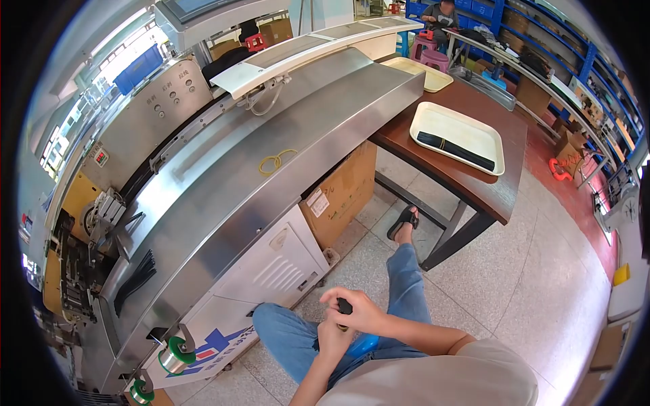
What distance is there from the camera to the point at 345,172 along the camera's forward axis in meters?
0.80

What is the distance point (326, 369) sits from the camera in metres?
0.33

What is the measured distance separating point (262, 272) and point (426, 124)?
607 mm

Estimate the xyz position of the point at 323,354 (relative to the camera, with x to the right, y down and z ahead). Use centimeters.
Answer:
(-2.9, 28.4, 34.0)

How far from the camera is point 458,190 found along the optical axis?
0.48 metres

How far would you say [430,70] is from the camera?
0.71 meters

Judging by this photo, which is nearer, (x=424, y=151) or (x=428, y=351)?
(x=428, y=351)

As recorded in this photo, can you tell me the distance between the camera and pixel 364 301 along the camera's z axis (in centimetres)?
31.8

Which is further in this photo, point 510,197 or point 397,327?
point 510,197

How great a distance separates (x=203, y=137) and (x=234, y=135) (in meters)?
0.08

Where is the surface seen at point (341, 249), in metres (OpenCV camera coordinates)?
(0.020, 0.215, 1.171)

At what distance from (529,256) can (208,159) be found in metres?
1.88

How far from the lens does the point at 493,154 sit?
484 mm

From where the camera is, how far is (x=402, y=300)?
646 mm

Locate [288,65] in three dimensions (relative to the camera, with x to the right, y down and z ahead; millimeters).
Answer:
(-106, -313, 359)

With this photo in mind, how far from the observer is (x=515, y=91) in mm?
1678

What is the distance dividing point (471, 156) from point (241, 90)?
0.57 m

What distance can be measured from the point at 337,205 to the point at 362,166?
0.20 metres

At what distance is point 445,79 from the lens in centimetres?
69.6

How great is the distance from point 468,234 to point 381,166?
0.93 m
